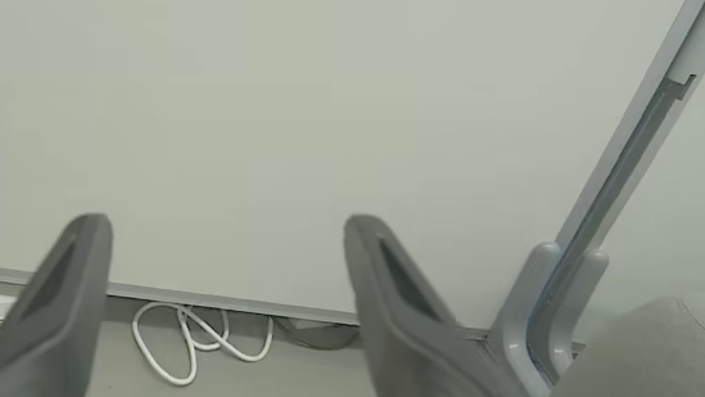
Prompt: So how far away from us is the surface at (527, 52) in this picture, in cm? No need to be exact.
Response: I'd say 76 centimetres.

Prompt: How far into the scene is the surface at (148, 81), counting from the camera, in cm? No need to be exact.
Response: About 66 centimetres.

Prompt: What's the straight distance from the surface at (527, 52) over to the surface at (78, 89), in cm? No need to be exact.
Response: Close to 51 centimetres.

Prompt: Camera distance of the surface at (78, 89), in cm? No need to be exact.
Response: Its depth is about 64 centimetres.

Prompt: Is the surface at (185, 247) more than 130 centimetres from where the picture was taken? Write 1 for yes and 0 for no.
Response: 0

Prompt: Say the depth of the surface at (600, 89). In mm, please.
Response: I'd estimate 809 millimetres.

